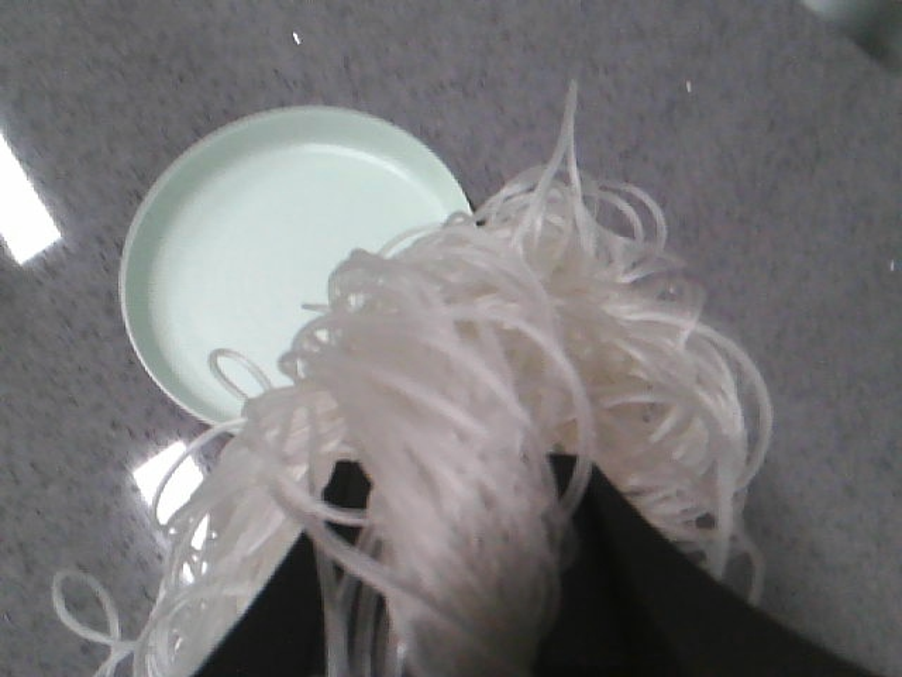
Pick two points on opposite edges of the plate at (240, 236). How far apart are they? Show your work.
Real size ≈ 18.2 cm
Edge pixels: (139, 358), (388, 123)
Size in pixels = √((388 - 139)² + (358 - 123)²) = 342 px
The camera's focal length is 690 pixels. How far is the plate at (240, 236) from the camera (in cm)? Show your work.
Distance from the camera = focal length · real size / size in pixels = 690 · 18.2 / 342 = 36.7 cm
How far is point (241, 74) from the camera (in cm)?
43.0
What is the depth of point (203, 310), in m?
0.370
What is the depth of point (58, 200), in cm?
39.6
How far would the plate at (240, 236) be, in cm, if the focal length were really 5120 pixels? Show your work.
Distance from the camera = focal length · real size / size in pixels = 5120 · 18.2 / 342 = 272.5 cm
